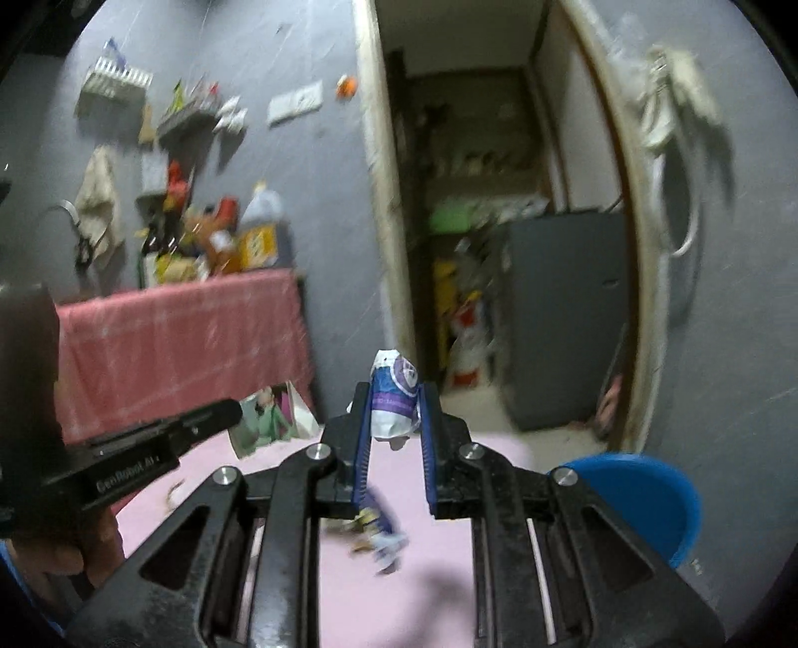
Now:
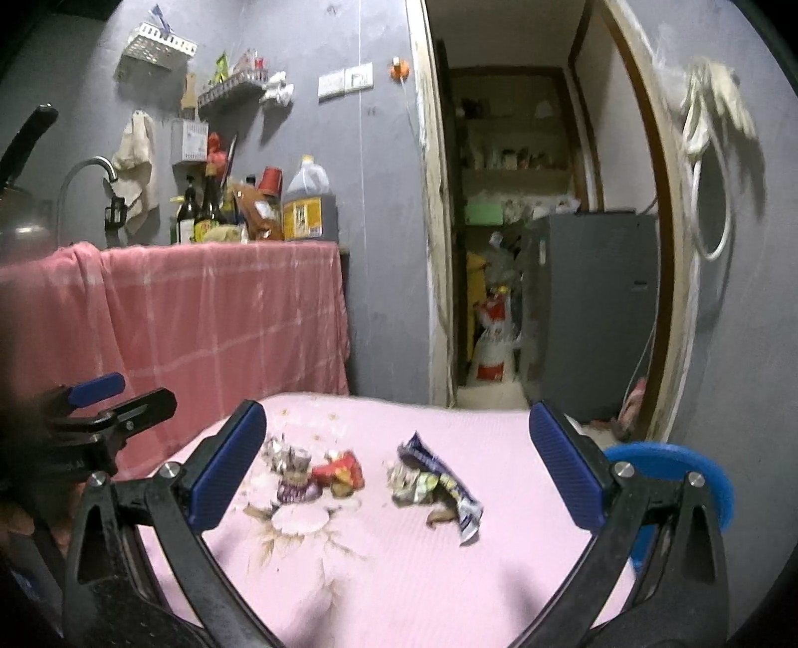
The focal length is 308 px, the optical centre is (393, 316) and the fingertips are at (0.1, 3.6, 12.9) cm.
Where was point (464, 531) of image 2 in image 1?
[377, 562]
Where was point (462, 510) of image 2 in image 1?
[377, 543]
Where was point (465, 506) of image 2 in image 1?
[380, 540]
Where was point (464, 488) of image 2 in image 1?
[389, 519]
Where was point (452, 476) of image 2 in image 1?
[377, 509]
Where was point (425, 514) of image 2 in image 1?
[351, 544]
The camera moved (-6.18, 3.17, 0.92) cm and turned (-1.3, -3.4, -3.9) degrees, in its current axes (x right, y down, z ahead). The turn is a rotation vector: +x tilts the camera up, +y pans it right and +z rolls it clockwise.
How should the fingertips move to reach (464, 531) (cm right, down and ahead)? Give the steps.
In image 1: (377, 562)
Lens distortion: too large to triangulate
Depth ≈ 17.8 cm
Right of the camera ≈ 5.1 cm
Down from the camera ≈ 15.5 cm
From the fingertips = (right, down, depth) - fingertips = (5.1, 15.5, 17.8) - (0.1, 3.6, 12.9) = (5.0, 11.9, 4.9) cm
Would closing now pinch that exact spot? no
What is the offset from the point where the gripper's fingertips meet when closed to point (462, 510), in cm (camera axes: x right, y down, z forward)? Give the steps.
In image 1: (377, 543)
Lens distortion: too large to triangulate
Depth ≈ 18.3 cm
Right of the camera ≈ 4.9 cm
Down from the camera ≈ 13.8 cm
From the fingertips = (right, down, depth) - fingertips = (4.9, 13.8, 18.3) - (0.1, 3.6, 12.9) = (4.8, 10.2, 5.4) cm
Would closing now pinch that exact spot? no
